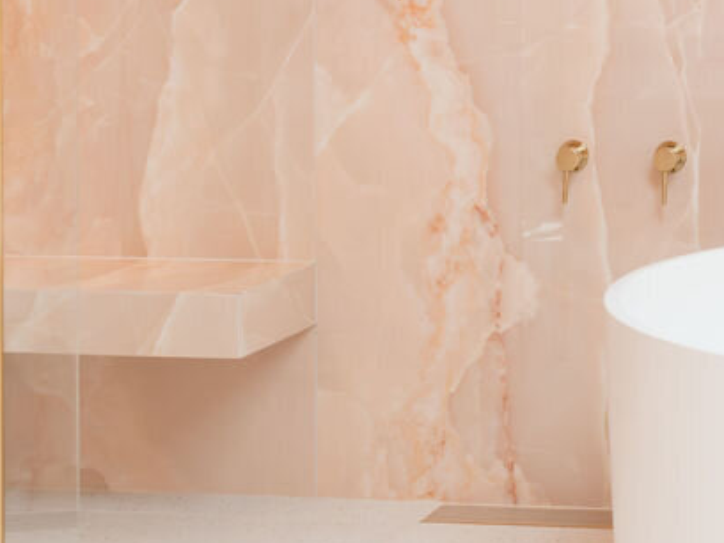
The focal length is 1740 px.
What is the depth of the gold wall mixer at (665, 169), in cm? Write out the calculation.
Opposite edges: (686, 147), (660, 204)
Physical span ≈ 13.9 cm
Span in pixels = sqrt((686 - 660)^2 + (204 - 147)^2) = 63 px
Distance = focal length * physical span / span in pixels = 1740 * 13.9 / 63 = 383.9 cm
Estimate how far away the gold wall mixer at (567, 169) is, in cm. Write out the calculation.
Opposite edges: (588, 145), (560, 201)
Physical span ≈ 14.1 cm
Span in pixels = sqrt((588 - 560)^2 + (201 - 145)^2) = 63 px
Distance = focal length * physical span / span in pixels = 1740 * 14.1 / 63 = 389.4 cm
